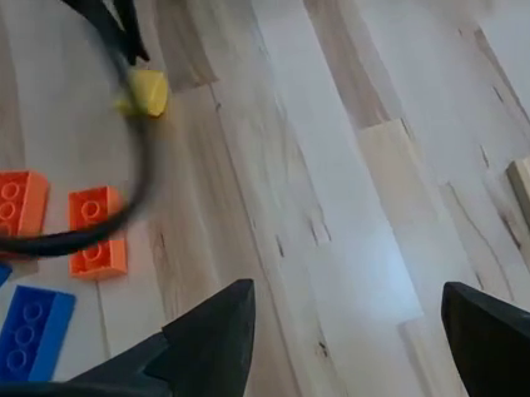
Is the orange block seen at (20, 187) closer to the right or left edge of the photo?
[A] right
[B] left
[B]
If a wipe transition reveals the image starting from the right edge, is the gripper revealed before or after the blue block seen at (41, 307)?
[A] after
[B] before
[B]
